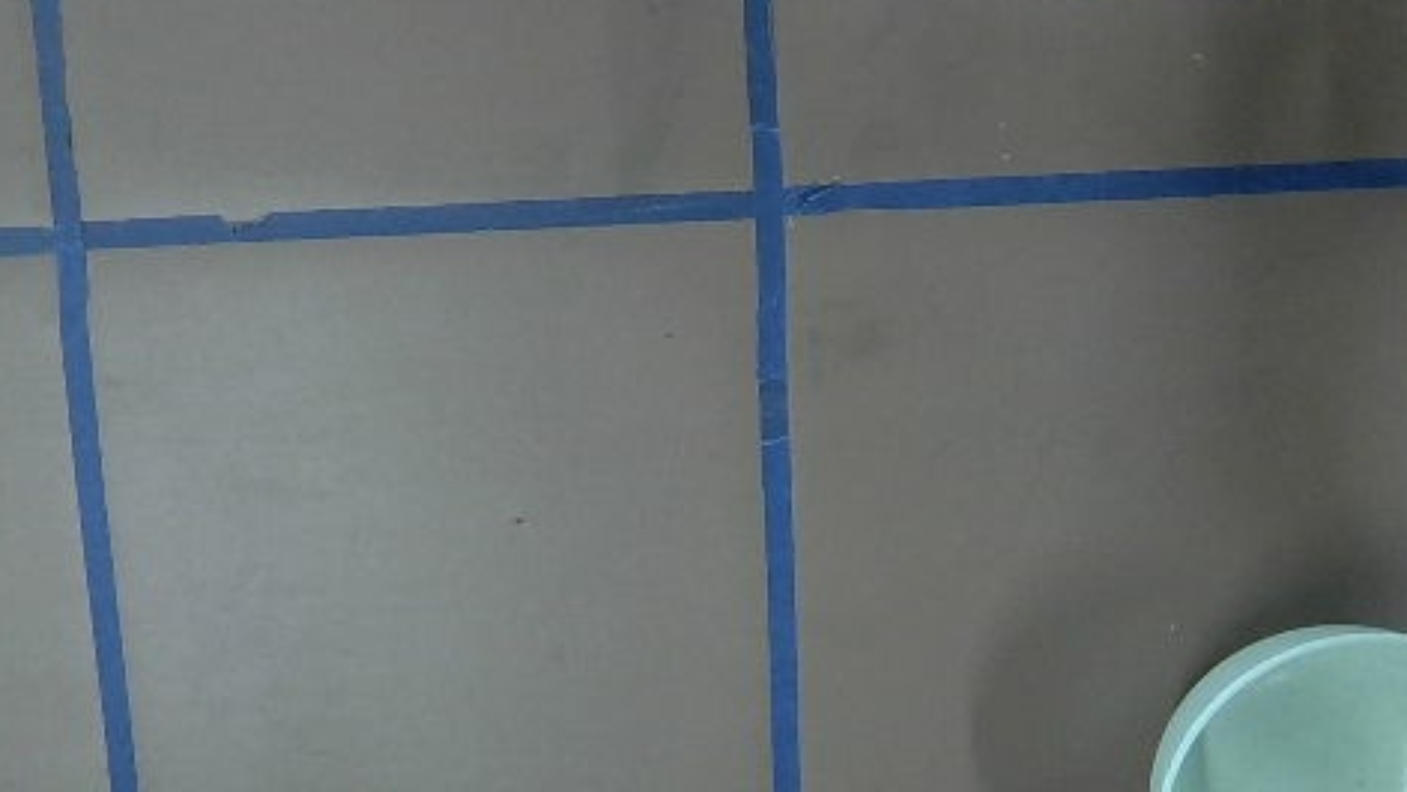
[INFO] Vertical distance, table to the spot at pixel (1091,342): 0.0 inches.
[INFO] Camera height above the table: 19.0 inches.
